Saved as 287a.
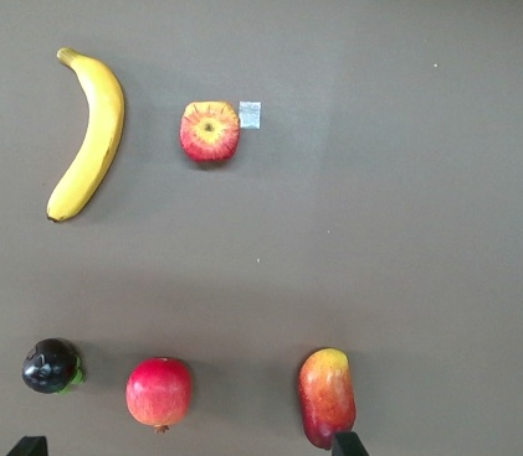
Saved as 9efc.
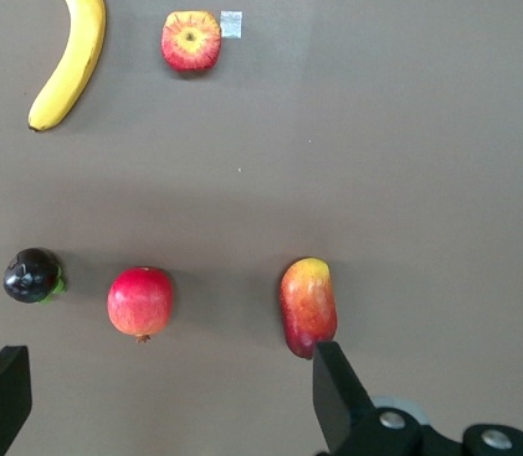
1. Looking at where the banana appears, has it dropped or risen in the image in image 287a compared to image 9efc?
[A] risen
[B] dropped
B
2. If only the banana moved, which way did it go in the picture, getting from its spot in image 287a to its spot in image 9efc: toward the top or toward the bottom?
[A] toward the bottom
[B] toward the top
B
